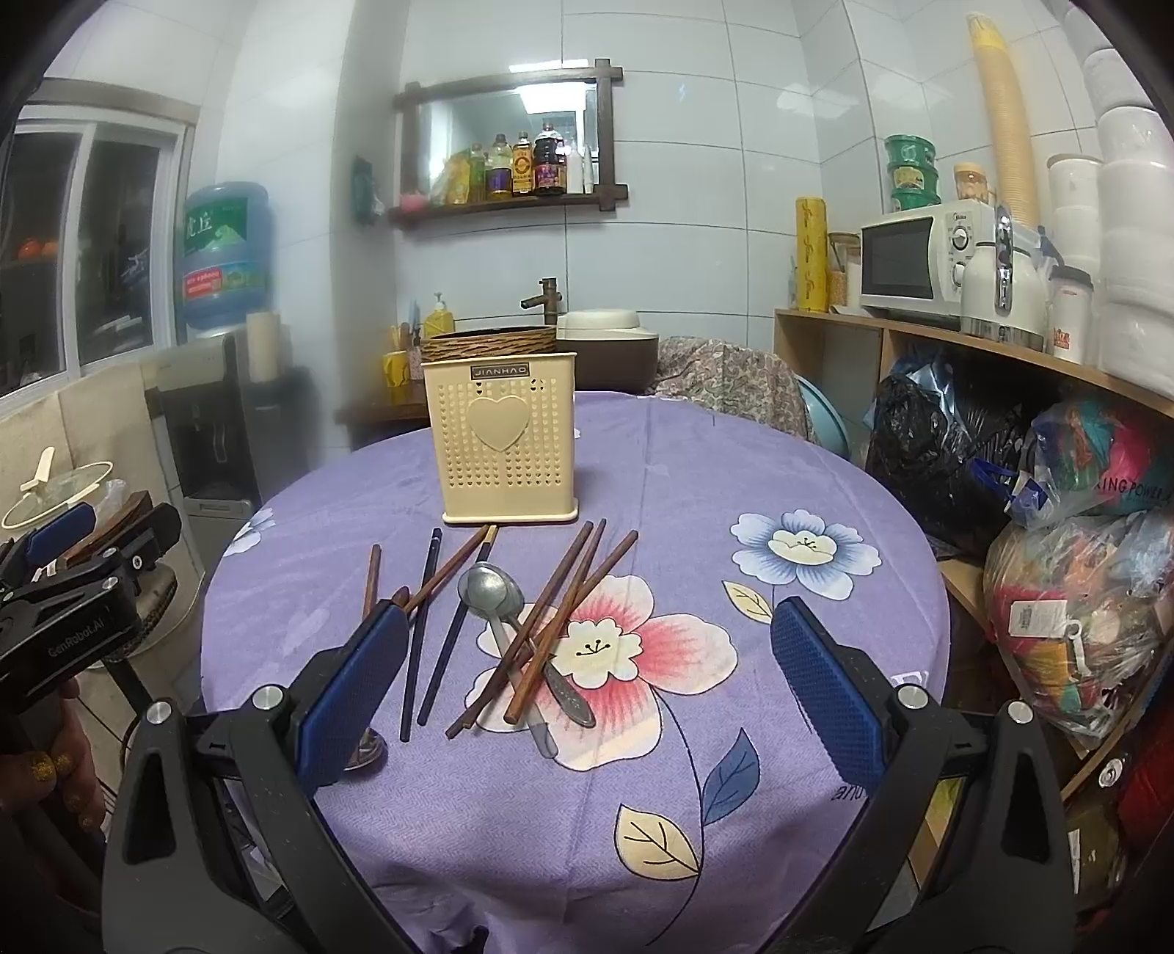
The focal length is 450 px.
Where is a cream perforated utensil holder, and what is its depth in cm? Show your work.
Pixel: (503, 415)
Edges: (498, 357), (502, 522)
Size in pixels = √((502 − 498)² + (522 − 357)²) = 165 px
Real size ≈ 15.5 cm
Distance from the camera = focal length × real size / size in pixels = 450 × 15.5 / 165 = 42.3 cm
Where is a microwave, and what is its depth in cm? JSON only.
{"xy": [915, 253], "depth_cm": 70.5}
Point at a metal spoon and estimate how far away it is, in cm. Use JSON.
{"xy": [483, 588], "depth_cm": 31.1}
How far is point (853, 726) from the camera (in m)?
0.06
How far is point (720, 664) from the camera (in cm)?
25.2
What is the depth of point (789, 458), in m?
0.56
